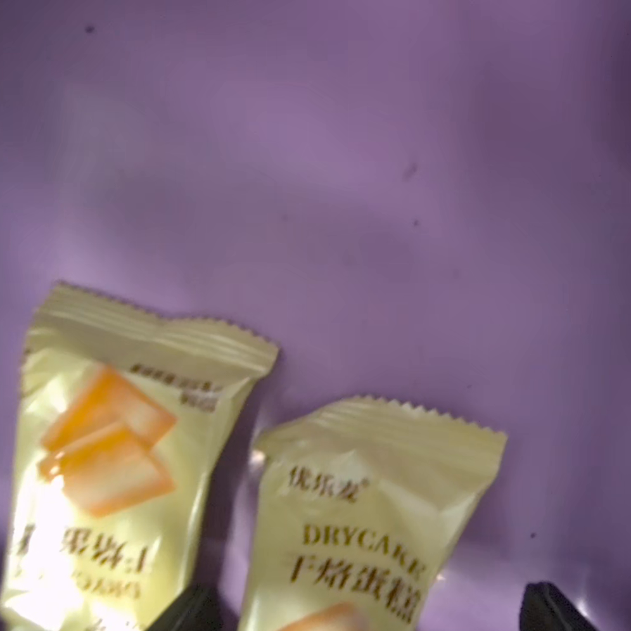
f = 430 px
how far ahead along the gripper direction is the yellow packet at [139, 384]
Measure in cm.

2.4 centimetres

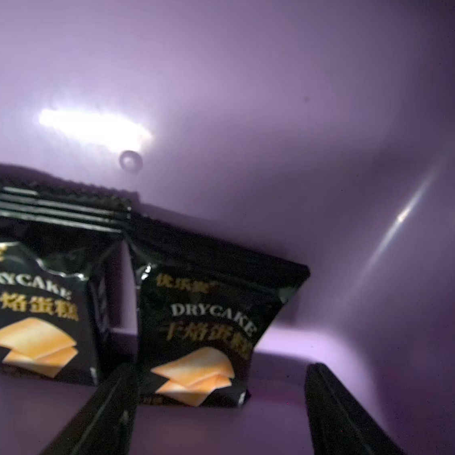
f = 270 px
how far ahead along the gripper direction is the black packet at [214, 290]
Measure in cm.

0.8 centimetres

